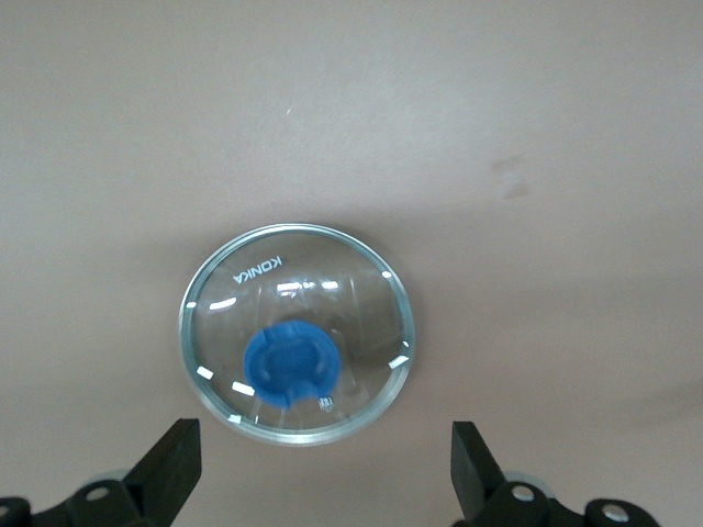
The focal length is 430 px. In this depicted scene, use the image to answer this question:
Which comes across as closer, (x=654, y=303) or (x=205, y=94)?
(x=205, y=94)

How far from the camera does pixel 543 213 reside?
0.303m

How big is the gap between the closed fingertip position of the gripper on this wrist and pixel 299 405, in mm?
164

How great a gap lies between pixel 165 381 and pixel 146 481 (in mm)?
220

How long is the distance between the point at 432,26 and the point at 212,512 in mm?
394

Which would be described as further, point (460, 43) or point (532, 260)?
point (532, 260)

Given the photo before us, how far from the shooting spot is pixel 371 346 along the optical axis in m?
0.314

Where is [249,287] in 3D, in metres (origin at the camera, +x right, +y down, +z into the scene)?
(-0.074, 0.013, 0.302)

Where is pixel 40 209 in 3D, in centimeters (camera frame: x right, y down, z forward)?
(-21.6, -4.1, 28.9)

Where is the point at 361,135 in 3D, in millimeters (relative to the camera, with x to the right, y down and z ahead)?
(5, -90, 288)

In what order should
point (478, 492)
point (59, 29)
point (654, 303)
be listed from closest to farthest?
point (478, 492), point (59, 29), point (654, 303)

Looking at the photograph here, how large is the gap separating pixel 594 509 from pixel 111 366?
31.8 centimetres

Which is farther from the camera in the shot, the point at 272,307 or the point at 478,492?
the point at 272,307

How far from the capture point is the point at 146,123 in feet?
0.923

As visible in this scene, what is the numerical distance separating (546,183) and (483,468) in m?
0.237

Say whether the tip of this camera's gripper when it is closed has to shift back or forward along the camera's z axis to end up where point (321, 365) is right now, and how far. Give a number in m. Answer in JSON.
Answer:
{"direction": "forward", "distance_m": 0.101}

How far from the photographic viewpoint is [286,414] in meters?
0.321

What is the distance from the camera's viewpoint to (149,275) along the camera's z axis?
30.0cm

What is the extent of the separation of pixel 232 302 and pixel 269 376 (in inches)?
2.66

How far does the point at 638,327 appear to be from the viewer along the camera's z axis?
0.323 meters

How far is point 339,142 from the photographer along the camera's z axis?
0.289 meters

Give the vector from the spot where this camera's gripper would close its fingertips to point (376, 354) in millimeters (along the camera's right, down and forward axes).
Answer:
(26, 1, 150)

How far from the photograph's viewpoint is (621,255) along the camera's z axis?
12.26 inches

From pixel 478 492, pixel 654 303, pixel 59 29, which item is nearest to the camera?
pixel 478 492

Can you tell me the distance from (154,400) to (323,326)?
5.52 inches

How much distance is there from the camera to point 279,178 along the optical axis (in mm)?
291

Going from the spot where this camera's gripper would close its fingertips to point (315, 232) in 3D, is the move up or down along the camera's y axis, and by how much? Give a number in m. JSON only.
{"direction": "up", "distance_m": 0.087}
